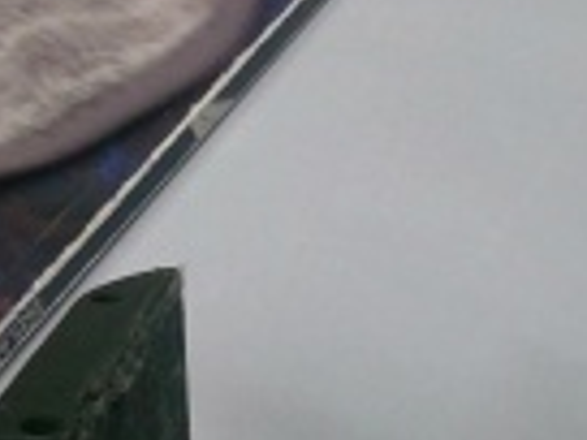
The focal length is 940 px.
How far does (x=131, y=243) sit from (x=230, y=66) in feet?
0.158

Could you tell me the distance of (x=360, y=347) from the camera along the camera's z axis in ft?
0.499

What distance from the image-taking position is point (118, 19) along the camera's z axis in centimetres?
21.0

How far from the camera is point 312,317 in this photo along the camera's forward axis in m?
0.158

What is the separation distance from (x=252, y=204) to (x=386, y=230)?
2.7 cm

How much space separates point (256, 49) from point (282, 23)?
0.011 meters

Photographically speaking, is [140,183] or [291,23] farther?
[291,23]

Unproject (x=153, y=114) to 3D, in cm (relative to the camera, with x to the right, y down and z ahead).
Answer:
(-2.8, -2.1, 19.5)

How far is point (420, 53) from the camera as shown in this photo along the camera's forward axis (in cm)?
20.7

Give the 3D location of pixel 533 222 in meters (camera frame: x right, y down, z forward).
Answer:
(0.043, 0.001, 0.166)

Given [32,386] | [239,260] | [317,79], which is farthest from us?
[317,79]

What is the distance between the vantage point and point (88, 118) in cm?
19.5

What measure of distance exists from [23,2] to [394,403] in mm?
122

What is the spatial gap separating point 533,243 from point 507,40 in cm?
6.2

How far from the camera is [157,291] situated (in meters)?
0.098

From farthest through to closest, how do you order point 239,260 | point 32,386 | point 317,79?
point 317,79, point 239,260, point 32,386

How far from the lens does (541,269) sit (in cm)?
15.8

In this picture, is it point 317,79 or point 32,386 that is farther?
point 317,79

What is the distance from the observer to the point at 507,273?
158 mm

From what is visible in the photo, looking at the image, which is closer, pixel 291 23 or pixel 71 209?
pixel 71 209

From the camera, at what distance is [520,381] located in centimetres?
14.2

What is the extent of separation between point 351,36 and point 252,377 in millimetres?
95

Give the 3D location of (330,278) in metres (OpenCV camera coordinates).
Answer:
(0.007, 0.010, 0.164)
